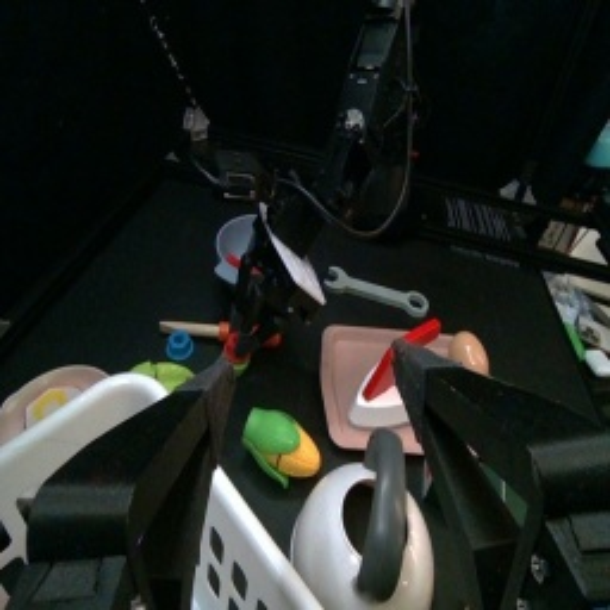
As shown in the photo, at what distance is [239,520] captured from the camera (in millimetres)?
233

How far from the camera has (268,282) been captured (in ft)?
1.389

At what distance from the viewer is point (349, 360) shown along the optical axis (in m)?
0.533

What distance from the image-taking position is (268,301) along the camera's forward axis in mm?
426

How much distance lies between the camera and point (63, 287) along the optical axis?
562 millimetres

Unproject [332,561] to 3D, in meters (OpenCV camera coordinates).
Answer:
(0.019, 0.138, 0.269)

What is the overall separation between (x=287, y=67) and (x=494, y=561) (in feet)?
2.896

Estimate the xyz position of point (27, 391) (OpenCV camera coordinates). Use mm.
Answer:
(-319, 72, 422)

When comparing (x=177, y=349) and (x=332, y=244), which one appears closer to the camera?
(x=177, y=349)

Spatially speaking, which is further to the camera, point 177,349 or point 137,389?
point 177,349

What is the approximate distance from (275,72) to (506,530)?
0.887 metres

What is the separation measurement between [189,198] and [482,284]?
580mm

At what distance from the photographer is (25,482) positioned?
0.829ft

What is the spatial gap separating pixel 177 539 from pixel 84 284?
1.914 ft

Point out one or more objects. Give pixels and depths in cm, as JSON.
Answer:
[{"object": "worktop", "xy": [144, 263], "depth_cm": 61.9}]

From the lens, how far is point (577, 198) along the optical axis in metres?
0.833

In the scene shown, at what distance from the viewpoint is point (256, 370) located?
0.505 m
